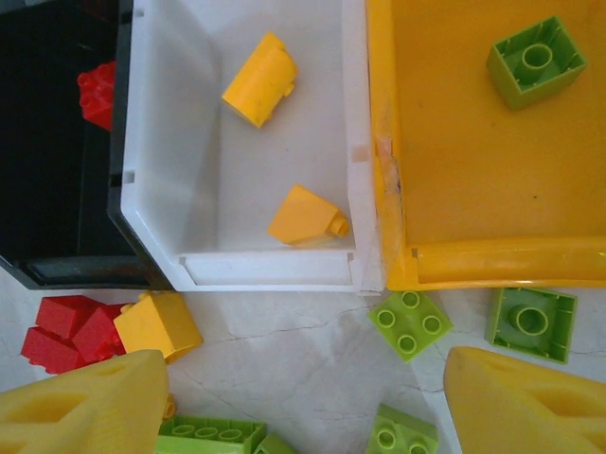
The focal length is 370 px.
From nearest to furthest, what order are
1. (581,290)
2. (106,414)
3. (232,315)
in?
(106,414) < (581,290) < (232,315)

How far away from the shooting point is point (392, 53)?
0.150 m

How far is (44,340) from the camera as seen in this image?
0.808 feet

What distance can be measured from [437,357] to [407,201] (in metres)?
0.088

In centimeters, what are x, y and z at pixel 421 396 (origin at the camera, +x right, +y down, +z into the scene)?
(6.8, 9.3, 20.3)

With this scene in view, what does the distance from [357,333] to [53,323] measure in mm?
201

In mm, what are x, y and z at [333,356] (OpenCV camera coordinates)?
(21, 76, 220)

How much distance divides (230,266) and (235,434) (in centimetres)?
10.4

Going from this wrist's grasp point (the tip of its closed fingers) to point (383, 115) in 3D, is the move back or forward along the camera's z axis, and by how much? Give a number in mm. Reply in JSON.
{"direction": "forward", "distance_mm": 53}

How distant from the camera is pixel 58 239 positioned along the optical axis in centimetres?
27.0

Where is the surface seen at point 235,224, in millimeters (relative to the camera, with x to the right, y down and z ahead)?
(-42, -2, 247)

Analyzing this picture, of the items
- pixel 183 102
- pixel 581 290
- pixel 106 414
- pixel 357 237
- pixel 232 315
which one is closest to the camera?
pixel 106 414

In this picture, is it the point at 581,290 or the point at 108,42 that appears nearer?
the point at 581,290

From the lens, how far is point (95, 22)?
23.4 centimetres

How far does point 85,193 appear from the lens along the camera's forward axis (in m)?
0.288

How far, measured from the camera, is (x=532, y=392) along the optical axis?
0.223 ft

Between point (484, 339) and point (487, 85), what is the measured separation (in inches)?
5.50

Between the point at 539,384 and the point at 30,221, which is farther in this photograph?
the point at 30,221

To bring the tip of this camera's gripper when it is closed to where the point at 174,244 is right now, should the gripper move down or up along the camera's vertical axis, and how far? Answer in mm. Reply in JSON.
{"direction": "up", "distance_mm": 26}

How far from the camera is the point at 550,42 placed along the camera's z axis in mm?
187

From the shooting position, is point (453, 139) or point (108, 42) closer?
point (453, 139)

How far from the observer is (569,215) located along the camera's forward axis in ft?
0.622

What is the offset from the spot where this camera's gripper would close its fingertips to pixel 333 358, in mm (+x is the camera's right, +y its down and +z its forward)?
(19, 42, 127)

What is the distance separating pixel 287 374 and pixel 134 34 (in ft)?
0.687

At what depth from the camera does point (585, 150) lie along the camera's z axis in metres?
0.191

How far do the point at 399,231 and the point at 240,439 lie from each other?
0.495ft

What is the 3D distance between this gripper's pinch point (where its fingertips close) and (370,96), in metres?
0.109
